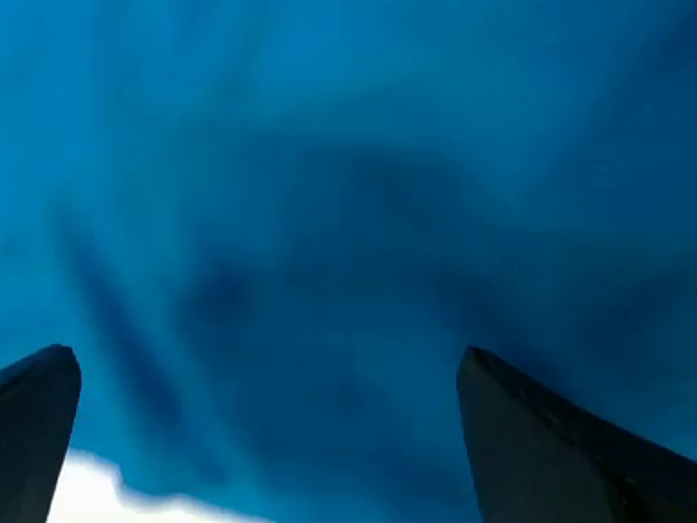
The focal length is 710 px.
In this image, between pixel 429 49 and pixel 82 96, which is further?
pixel 82 96

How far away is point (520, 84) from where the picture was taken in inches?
5.10

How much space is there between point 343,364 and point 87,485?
0.15 metres

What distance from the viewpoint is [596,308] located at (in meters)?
0.15

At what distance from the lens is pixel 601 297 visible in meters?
0.15

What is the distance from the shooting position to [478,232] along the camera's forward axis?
14.6 centimetres

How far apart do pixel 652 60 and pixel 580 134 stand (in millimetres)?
17

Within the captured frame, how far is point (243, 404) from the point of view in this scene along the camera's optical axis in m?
0.21

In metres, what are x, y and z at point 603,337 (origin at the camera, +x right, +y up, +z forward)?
(0.053, -0.016, 0.151)

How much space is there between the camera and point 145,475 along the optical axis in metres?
0.24

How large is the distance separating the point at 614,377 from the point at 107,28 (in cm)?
13.6

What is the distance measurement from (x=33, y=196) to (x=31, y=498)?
104 millimetres

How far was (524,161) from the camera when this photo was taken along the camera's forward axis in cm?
13.5

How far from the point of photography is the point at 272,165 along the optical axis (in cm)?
16.4

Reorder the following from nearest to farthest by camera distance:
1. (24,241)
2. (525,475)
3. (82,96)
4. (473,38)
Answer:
1. (525,475)
2. (473,38)
3. (82,96)
4. (24,241)

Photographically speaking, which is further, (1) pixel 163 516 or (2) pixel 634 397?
(1) pixel 163 516

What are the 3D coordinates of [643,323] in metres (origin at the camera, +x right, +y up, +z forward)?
(0.059, -0.012, 0.146)

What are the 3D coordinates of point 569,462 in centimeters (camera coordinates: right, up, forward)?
(2.9, -2.6, 9.3)

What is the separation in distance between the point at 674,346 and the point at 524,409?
0.05 m

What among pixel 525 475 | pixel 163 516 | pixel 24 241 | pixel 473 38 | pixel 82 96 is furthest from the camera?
pixel 163 516

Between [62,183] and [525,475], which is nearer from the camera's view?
[525,475]

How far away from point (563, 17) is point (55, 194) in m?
0.14

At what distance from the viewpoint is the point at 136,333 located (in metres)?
0.21
